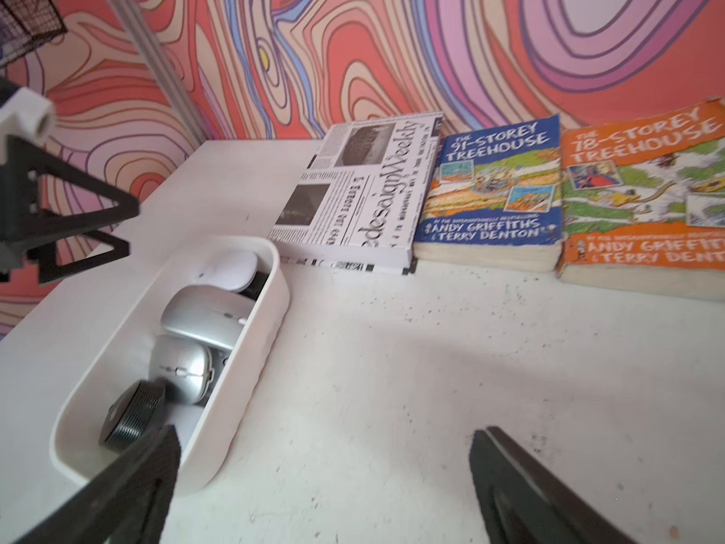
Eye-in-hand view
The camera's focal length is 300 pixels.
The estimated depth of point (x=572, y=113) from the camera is 0.433 metres.
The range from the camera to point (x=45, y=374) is 0.364 metres.
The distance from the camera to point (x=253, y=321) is 0.278 metres.
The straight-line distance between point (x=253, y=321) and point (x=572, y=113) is 0.472 metres.
